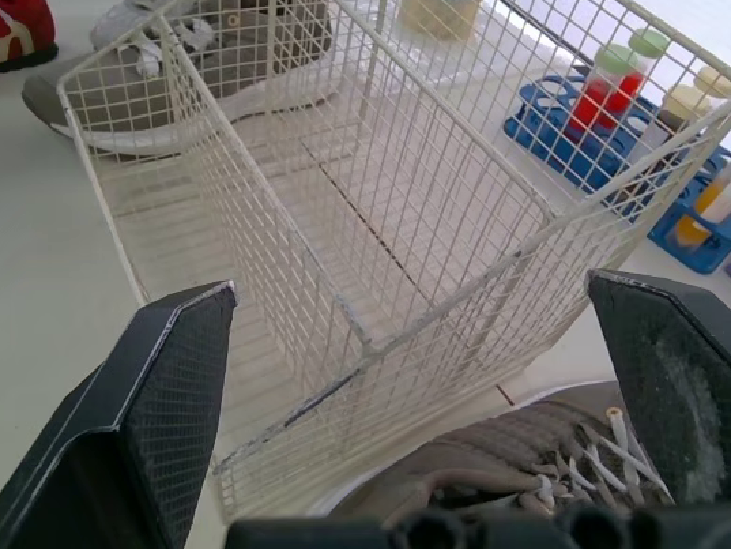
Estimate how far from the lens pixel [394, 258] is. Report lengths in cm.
Roughly 40.8 cm.
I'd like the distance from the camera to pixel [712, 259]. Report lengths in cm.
It's roughly 43.8 cm from the lens.
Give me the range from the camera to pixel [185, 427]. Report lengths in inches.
Roughly 3.0 in.
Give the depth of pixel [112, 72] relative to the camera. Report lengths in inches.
It's 15.5 in away.
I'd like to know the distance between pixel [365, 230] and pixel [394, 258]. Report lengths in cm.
Roughly 3.4 cm.
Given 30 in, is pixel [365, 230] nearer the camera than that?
yes
